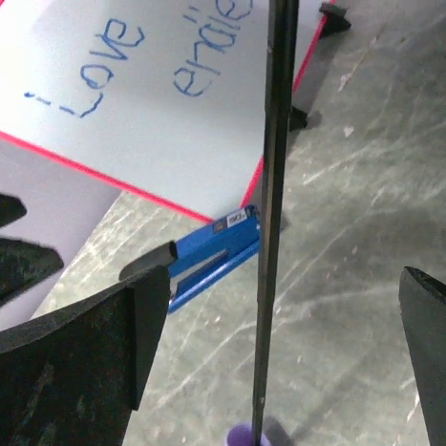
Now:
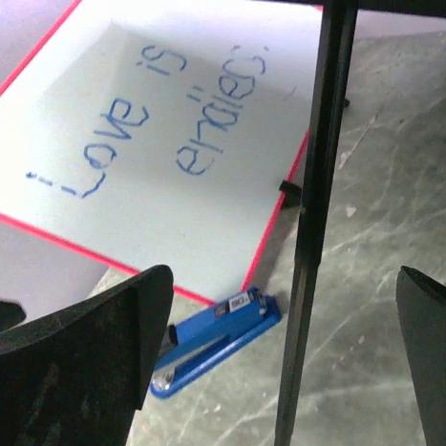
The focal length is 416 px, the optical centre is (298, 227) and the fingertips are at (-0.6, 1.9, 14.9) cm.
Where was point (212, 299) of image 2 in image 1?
[211, 217]
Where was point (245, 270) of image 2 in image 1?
[244, 190]
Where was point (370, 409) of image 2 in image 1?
[360, 312]
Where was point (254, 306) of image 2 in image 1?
[251, 221]
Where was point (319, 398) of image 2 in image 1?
[312, 305]
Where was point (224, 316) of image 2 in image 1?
[223, 231]
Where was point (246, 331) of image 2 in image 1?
[245, 247]
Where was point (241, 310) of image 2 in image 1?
[238, 226]
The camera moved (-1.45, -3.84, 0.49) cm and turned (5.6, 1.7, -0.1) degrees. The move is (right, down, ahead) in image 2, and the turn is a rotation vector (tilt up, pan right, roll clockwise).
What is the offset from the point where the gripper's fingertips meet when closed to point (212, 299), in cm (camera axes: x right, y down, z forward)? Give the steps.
Same point in image 1: (211, 217)
Lens distortion: small
With the camera's turn undone = (211, 217) rotated by (-5.6, -1.7, 0.1) degrees = (198, 258)
Parallax in y = 258 - 299 = -41 px
Pixels from centre = 258 - 227 = 31 px
Depth = (focal length × move down - pixels from centre × move ahead) / parallax = (416 × (-3.84) - 31 × 0.49) / (-41) = (-1597.44 - 15.19) / (-41) = -1612.63 / (-41) = 39.3 cm
Right of the camera = (x - centre x) × depth / focal length = (212 - 298) × 39.3 / 416 = -8.1 cm
Down from the camera = (y - centre y) × depth / focal length = (299 - 227) × 39.3 / 416 = 6.8 cm
From the fingertips = (right, down, depth) - fingertips = (-8.1, 6.8, 39.3) - (-0.6, 1.9, 14.9) = (-7.5, 4.9, 24.4) cm
Would the fingertips close on that exact spot? no
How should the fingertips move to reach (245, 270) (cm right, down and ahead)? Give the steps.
Same point in image 1: (244, 190)
Lens distortion: small
With the camera's turn undone = (244, 190) rotated by (-5.6, -1.7, 0.1) degrees = (232, 231)
Parallax in y = 231 - 270 = -39 px
Pixels from centre = 231 - 227 = 4 px
Depth = (focal length × move down - pixels from centre × move ahead) / parallax = (416 × (-3.84) - 4 × 0.49) / (-39) = (-1597.44 - 1.96) / (-39) = -1599.4 / (-39) = 41.0 cm
Right of the camera = (x - centre x) × depth / focal length = (245 - 298) × 41.0 / 416 = -5.2 cm
Down from the camera = (y - centre y) × depth / focal length = (270 - 227) × 41.0 / 416 = 4.2 cm
From the fingertips = (right, down, depth) - fingertips = (-5.2, 4.2, 41.0) - (-0.6, 1.9, 14.9) = (-4.6, 2.3, 26.1) cm
Would the fingertips close on that exact spot? no
